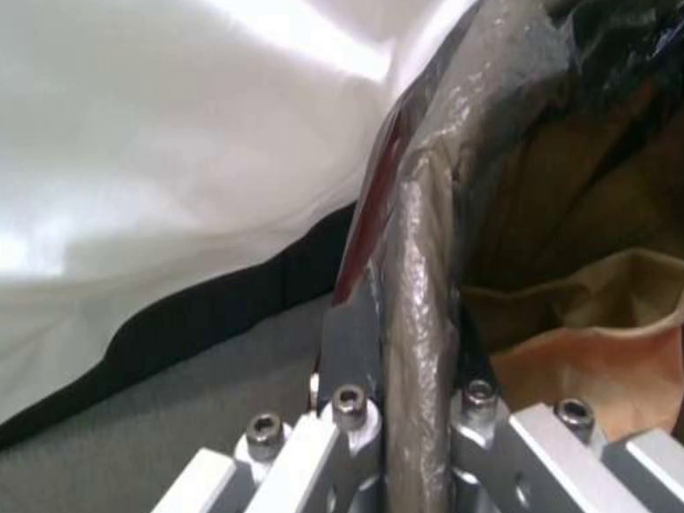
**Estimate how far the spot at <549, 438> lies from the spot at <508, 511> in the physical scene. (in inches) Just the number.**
0.7

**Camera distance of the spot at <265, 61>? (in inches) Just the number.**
8.0

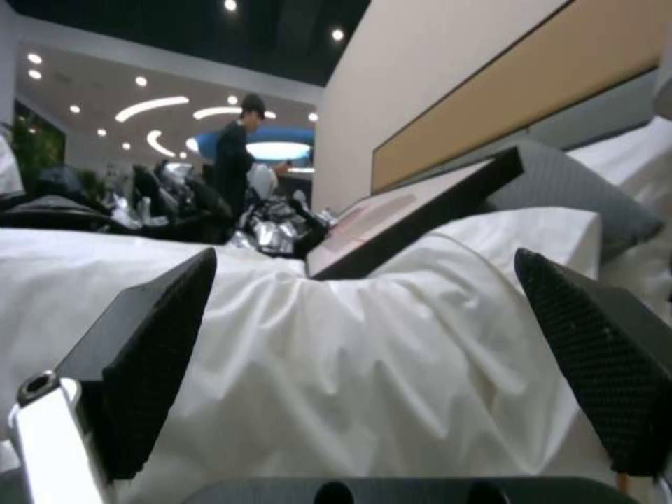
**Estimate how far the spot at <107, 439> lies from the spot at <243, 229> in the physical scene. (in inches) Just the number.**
33.3

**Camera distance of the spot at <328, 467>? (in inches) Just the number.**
9.4

